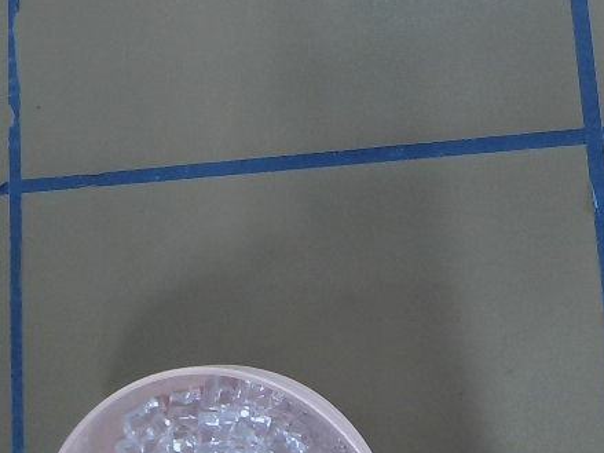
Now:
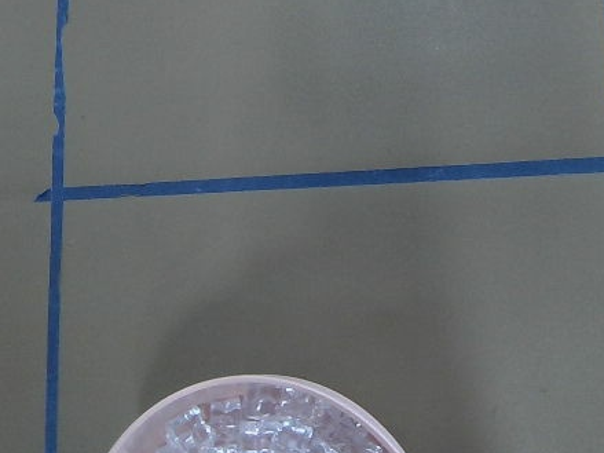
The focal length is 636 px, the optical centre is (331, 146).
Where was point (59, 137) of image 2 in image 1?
[15, 128]
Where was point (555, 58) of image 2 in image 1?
[516, 29]
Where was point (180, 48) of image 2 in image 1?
[134, 33]
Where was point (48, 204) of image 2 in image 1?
[6, 197]
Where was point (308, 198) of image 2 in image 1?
[268, 183]
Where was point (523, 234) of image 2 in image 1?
[487, 212]
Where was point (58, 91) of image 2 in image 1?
[12, 82]
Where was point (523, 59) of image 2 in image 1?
[483, 32]
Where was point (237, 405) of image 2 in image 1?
[196, 396]
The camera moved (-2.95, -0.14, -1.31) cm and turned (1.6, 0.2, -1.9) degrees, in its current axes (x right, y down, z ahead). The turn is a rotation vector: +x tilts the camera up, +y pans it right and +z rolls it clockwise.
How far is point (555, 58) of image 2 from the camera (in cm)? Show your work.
Same point in image 1: (516, 29)
Lens distortion: small
Corrected for the turn = (516, 29) rotated by (-1.6, -0.2, 1.9) degrees = (516, 53)
Parallax in x = 516 - 555 = -39 px
Pixels from centre = 516 - 331 = 185 px
Depth = (focal length * move right - pixels from centre * move ahead) / parallax = (636 * (-2.95) - 185 * (-1.31)) / (-39) = (-1876.2 - (-242.35)) / (-39) = -1633.85 / (-39) = 41.9 cm
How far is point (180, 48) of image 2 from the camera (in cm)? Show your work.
Same point in image 1: (134, 33)
Lens distortion: small
Corrected for the turn = (134, 33) rotated by (-1.6, -0.2, 1.9) degrees = (136, 45)
Parallax in x = 136 - 180 = -44 px
Pixels from centre = 136 - 331 = -195 px
Depth = (focal length * move right - pixels from centre * move ahead) / parallax = (636 * (-2.95) - (-195) * (-1.31)) / (-44) = (-1876.2 - 255.45) / (-44) = -2131.65 / (-44) = 48.4 cm
